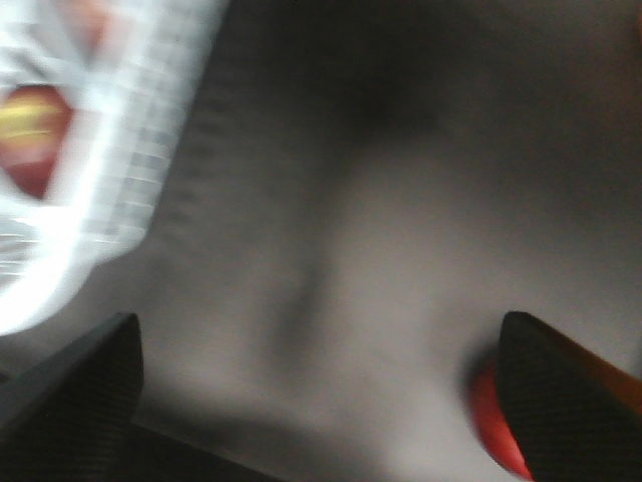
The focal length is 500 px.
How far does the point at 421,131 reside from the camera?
36.2 centimetres

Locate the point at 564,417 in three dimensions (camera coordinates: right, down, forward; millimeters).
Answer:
(45, 36, 94)

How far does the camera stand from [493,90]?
0.363 metres

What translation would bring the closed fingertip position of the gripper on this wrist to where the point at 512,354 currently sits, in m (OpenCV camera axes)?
(0.042, 0.000, -0.006)

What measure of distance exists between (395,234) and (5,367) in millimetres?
298

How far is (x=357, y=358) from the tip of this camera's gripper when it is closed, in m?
0.254

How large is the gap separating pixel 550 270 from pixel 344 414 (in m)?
0.181

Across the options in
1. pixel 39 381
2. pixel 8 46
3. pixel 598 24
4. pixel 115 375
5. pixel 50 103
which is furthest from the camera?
pixel 598 24

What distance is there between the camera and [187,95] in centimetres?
35.9

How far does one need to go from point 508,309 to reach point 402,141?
0.472 ft

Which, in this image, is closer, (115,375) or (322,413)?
(115,375)

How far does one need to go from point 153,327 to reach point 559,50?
353mm

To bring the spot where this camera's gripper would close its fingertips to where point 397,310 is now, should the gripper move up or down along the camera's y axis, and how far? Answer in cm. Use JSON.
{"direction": "down", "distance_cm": 3.3}

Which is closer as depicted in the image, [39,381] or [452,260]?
[39,381]

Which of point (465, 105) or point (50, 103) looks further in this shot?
point (465, 105)

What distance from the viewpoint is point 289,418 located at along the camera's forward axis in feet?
1.197

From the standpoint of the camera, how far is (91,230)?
0.239 m

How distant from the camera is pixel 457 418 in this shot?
0.365 metres

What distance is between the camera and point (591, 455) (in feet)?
0.281

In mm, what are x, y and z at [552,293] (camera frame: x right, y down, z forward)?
(164, 50, 363)

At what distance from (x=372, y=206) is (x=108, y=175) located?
20.0 centimetres

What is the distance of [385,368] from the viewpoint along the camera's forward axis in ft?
1.194

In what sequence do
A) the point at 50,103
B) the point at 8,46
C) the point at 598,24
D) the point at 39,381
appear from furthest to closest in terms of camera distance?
the point at 598,24
the point at 8,46
the point at 50,103
the point at 39,381

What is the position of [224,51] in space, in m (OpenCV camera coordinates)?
(-0.072, -0.124, 0.360)

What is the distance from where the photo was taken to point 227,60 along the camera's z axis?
0.360 m

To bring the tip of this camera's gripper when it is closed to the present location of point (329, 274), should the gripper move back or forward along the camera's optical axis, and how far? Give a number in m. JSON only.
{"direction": "forward", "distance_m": 0.242}
